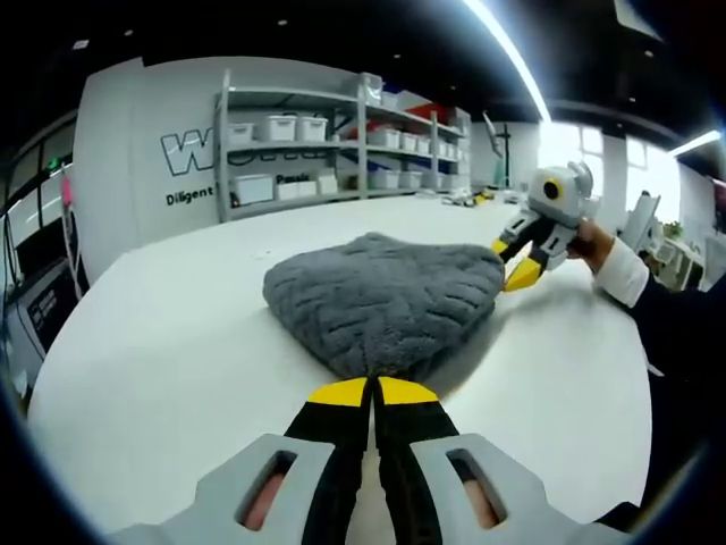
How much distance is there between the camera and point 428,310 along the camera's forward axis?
0.515 ft

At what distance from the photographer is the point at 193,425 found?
0.10m

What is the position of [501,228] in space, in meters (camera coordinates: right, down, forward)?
(0.410, -0.129, 0.642)

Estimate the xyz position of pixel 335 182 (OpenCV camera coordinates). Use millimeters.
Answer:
(-371, -1032, 2650)

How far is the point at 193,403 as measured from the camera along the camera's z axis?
0.399 feet

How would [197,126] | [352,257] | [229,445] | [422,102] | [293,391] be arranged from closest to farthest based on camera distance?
[229,445]
[293,391]
[352,257]
[197,126]
[422,102]

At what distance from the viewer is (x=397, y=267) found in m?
0.21

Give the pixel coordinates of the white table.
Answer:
(159,341)

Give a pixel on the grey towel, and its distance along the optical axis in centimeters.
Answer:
(380, 298), 17.1 centimeters

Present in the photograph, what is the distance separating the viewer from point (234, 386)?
146 millimetres

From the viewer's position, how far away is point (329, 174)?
2.64 m

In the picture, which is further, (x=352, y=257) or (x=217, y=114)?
(x=217, y=114)

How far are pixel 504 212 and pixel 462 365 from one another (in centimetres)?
102.5

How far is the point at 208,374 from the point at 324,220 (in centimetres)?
64.2

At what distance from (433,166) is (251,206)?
8.826 feet

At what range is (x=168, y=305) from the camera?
248 mm

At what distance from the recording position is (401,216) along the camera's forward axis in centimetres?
78.4

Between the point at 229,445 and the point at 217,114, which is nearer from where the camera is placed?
the point at 229,445

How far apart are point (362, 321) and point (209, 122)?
9.185 ft
